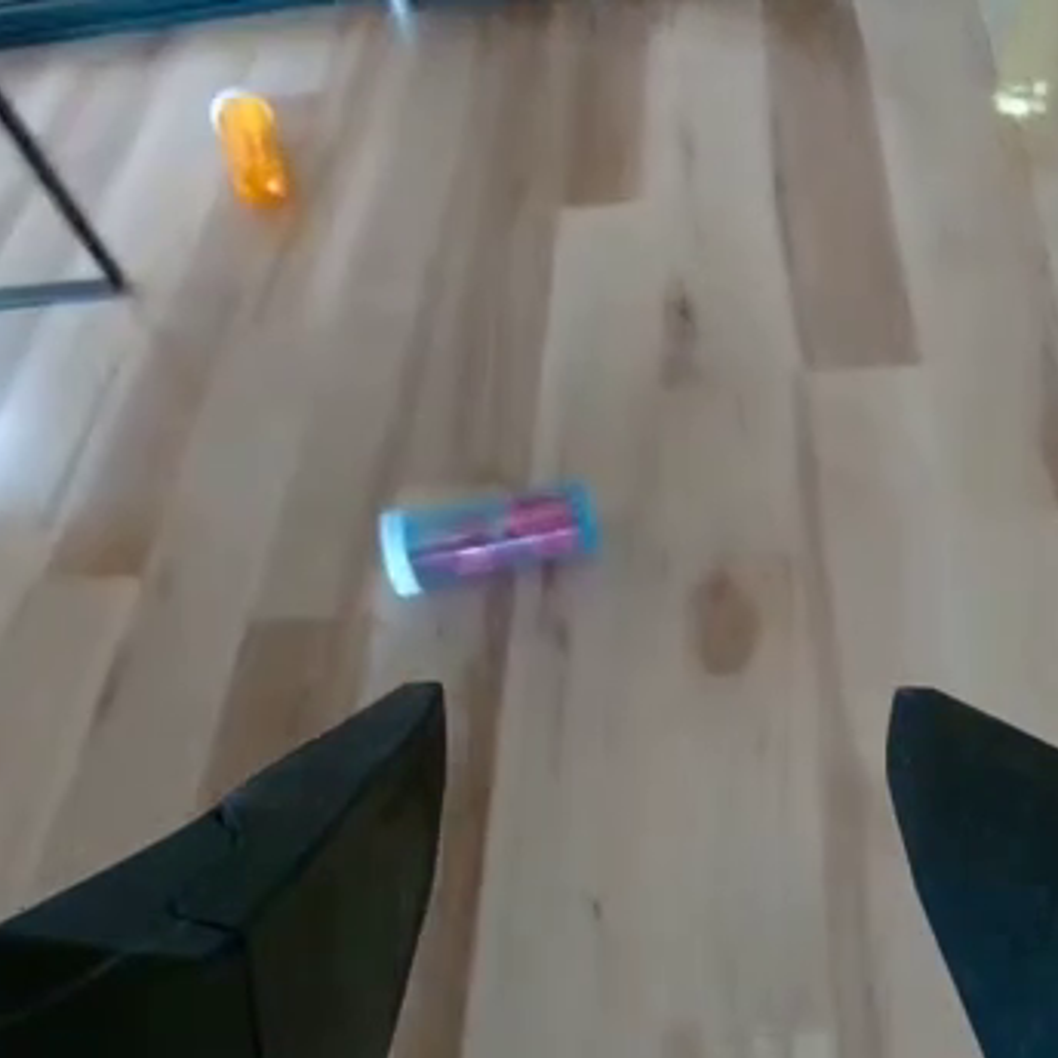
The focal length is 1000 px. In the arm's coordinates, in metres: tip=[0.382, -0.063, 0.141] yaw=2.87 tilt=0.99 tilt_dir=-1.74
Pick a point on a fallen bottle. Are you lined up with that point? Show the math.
Fallen bottle: pixel (490, 530)
Spot straight below the gripper: (749, 1033)
Gap right in the image ≈ -0.066 m
Gap up in the image ≈ 0.140 m
Image right, in the arm's axes = (cos(yaw), sin(yaw)) = (cos(2.87), sin(2.87)) = (-0.963, 0.268)
Image up, in the arm's axes = (-sin(yaw), cos(yaw)) = (-0.268, -0.963)
Move = gap right · image right + gap up · image up = -0.066 · (-0.963, 0.268) + 0.140 · (-0.268, -0.963) = (0.026, -0.153) m
Goal = tip + move = (0.382, -0.063) + (0.026, -0.153) = (0.408, -0.216) m
Length of the move = √(0.026² + (-0.153)²) = 0.155 m
Lined up (within 0.02 m)? 0.155 ≥ 0.02, so no
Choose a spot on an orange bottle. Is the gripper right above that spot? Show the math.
Orange bottle: pixel (250, 146)
Spot straight below the gripper: (749, 1033)
Gap right in the image ≈ -0.192 m
Gap up in the image ≈ 0.370 m
Image right, in the arm's axes = (cos(yaw), sin(yaw)) = (cos(2.87), sin(2.87)) = (-0.963, 0.268)
Image up, in the arm's axes = (-sin(yaw), cos(yaw)) = (-0.268, -0.963)
Move = gap right · image right + gap up · image up = -0.192 · (-0.963, 0.268) + 0.370 · (-0.268, -0.963) = (0.086, -0.408) m
Goal = tip + move = (0.382, -0.063) + (0.086, -0.408) = (0.468, -0.471) m
Length of the move = √(0.086² + (-0.408)²) = 0.417 m
Lined up (within 0.02 m)? 0.417 ≥ 0.02, so no
